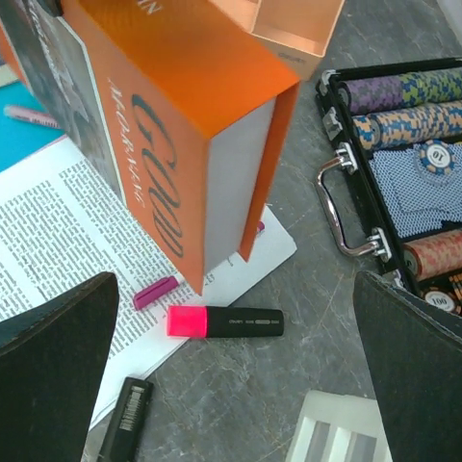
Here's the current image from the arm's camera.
fingertips to the orange Good Morning book along approach axis (millimeters) = 40
the orange Good Morning book left or right of hand = left
